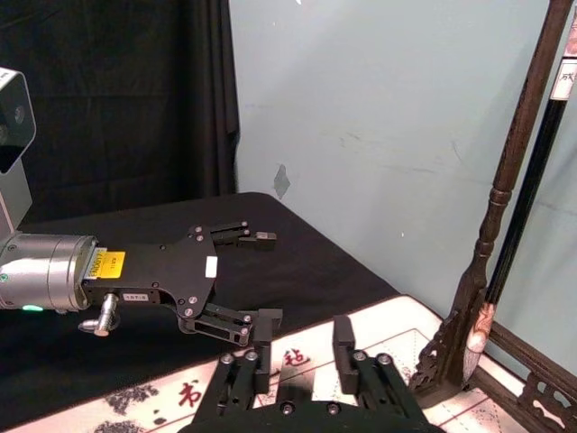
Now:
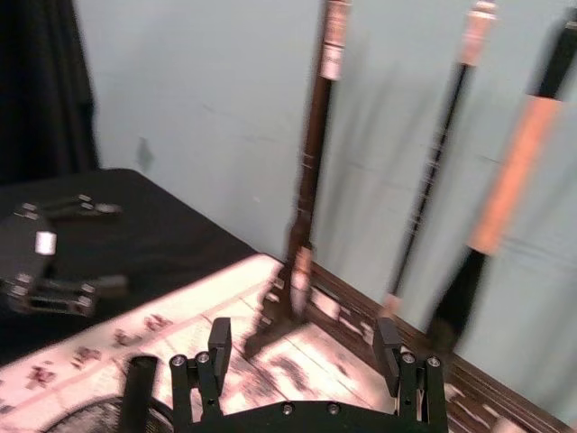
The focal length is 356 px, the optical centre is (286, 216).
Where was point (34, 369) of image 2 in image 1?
[184, 386]
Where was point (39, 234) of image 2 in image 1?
[208, 258]
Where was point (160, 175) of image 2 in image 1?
[296, 201]
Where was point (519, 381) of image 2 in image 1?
out of view
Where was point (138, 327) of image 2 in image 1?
[278, 360]
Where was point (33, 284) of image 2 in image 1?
[201, 308]
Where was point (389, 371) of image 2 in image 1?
on the gripper
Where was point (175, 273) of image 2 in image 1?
[312, 306]
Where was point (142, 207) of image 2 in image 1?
[278, 232]
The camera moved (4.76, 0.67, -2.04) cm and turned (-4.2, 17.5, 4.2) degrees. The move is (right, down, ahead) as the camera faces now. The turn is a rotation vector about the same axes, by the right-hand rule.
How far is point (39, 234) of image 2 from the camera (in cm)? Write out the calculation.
In image 1: (208, 258)
Lens distortion: small
Without the rotation = (208, 258) rotated by (4.2, -17.5, -4.2) degrees = (86, 246)
Disparity in x = 86 − 39 = 47 px
Pixels from centre = 86 − 286 = -200 px
Depth = (focal length × move right − pixels from centre × move ahead) / disparity = (356 × 4.76 − (-200) × (-2.04)) / 47 = (1694.56 − 408) / 47 = 1286.56 / 47 = 27.4 cm
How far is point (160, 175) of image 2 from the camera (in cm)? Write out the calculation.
In image 1: (296, 201)
Lens distortion: small
Without the rotation = (296, 201) rotated by (4.2, -17.5, -4.2) degrees = (182, 177)
Disparity in x = 182 − 160 = 22 px
Pixels from centre = 182 − 286 = -104 px
Depth = (focal length × move right − pixels from centre × move ahead) / disparity = (356 × 4.76 − (-104) × (-2.04)) / 22 = (1694.56 − 212.16) / 22 = 1482.4 / 22 = 67.4 cm
